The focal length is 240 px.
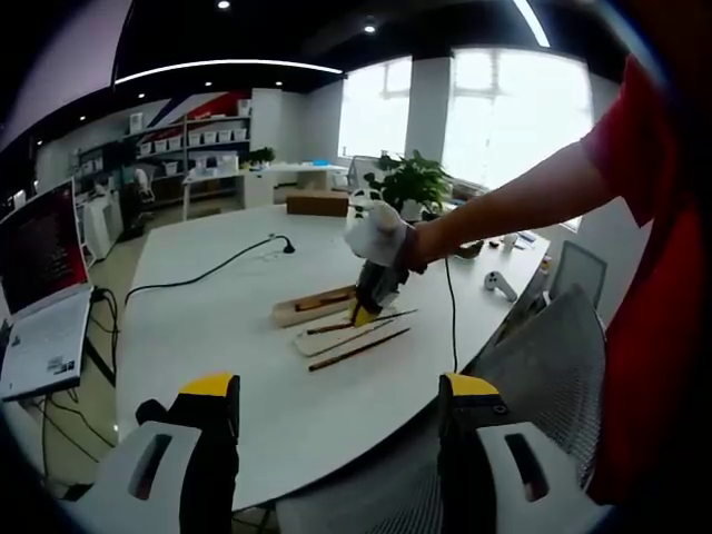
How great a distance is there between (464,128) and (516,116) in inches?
28.22

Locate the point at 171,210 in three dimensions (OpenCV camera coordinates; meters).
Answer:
(-3.593, -1.207, 3.689)

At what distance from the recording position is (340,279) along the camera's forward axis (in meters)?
0.62

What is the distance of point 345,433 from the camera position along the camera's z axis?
0.889ft

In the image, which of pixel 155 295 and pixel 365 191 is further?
pixel 365 191

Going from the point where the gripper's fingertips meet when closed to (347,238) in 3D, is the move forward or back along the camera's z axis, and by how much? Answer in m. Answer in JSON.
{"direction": "forward", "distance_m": 0.193}

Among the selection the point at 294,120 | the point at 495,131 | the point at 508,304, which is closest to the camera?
the point at 508,304

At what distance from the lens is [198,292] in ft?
1.66

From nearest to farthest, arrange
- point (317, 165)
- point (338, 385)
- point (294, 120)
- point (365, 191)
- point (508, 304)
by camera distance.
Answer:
point (338, 385), point (508, 304), point (365, 191), point (317, 165), point (294, 120)

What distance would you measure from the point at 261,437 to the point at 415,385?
0.837ft

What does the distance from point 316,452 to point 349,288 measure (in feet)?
1.22

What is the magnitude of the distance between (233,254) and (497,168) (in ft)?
8.74

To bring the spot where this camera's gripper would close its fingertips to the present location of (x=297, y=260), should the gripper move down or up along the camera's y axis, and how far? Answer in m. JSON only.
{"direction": "up", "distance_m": 0.078}

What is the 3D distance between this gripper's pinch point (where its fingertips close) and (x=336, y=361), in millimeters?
284

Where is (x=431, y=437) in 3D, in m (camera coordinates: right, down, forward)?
(0.122, 0.249, 0.269)

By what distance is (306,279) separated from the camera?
1.988ft

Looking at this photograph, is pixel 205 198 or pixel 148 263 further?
pixel 205 198

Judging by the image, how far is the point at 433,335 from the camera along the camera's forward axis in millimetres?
461

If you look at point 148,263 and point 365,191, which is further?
point 365,191

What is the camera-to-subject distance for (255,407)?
0.29 m

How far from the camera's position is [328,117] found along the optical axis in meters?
4.39

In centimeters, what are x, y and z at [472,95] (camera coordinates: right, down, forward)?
(148.3, -210.0, 194.4)

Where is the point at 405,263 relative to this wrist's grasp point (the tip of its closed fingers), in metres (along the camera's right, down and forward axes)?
(0.080, -0.060, 0.192)

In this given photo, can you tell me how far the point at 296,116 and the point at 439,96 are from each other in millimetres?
4087

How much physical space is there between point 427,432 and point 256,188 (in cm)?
313.8

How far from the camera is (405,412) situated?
305 millimetres

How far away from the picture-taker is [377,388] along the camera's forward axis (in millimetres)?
343
